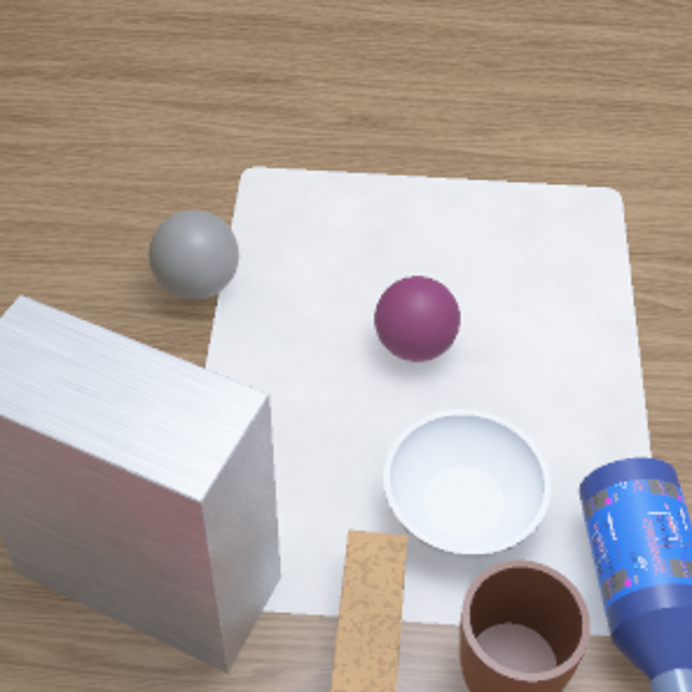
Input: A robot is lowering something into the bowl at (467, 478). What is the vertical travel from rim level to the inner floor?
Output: 3 cm
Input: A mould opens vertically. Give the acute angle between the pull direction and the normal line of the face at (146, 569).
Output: 90°
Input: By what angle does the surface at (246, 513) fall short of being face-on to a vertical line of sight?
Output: 90°
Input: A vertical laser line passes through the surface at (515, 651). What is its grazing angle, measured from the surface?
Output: 90°
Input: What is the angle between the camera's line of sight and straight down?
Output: 38°
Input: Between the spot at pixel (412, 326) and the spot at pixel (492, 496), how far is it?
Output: 12 cm
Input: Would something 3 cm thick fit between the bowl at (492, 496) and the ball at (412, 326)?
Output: yes
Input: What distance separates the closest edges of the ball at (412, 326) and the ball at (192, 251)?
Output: 10 cm
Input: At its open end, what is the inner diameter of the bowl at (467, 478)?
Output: 9 cm
